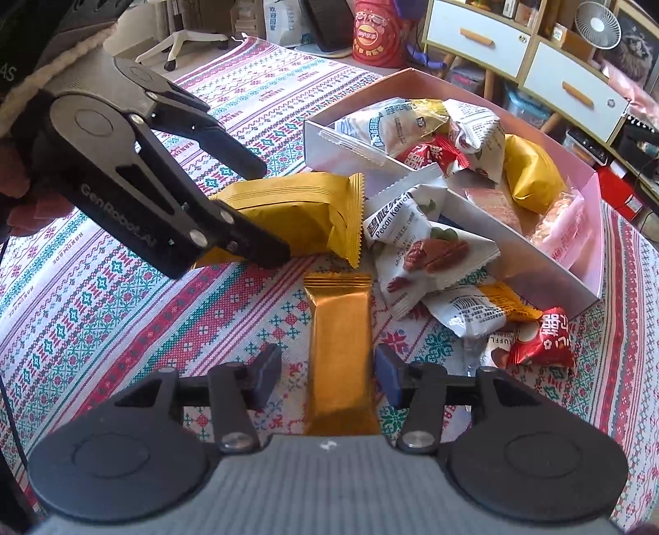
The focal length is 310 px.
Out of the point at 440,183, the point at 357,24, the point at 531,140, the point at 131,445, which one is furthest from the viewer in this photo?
the point at 357,24

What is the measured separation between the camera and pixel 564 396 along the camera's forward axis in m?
0.154

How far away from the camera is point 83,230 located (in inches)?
8.34

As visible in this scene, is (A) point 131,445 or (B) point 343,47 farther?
(B) point 343,47

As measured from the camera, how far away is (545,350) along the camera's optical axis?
14.5 cm

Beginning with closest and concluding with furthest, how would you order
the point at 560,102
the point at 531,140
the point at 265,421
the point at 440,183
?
1. the point at 265,421
2. the point at 440,183
3. the point at 531,140
4. the point at 560,102

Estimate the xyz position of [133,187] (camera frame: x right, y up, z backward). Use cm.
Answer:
(-6.1, 2.9, -7.9)

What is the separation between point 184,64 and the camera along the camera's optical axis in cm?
114.6

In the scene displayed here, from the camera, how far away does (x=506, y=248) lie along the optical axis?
6.86 inches

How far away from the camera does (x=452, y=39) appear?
77.4 centimetres

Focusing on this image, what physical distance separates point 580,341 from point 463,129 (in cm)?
20.1

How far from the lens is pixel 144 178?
0.284ft

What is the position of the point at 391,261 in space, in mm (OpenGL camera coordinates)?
(38, 11, -182)

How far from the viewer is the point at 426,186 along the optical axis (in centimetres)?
16.9

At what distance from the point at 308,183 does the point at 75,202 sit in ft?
0.419

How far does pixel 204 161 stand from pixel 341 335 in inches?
8.34

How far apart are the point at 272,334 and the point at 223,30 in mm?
1985

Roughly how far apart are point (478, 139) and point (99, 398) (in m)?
0.336

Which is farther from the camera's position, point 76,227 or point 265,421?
point 76,227

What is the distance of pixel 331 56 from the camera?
1.110 meters

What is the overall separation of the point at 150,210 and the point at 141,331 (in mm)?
127

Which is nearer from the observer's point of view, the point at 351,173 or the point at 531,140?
the point at 351,173

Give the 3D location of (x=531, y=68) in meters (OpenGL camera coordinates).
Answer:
(0.686, 0.710, -0.662)
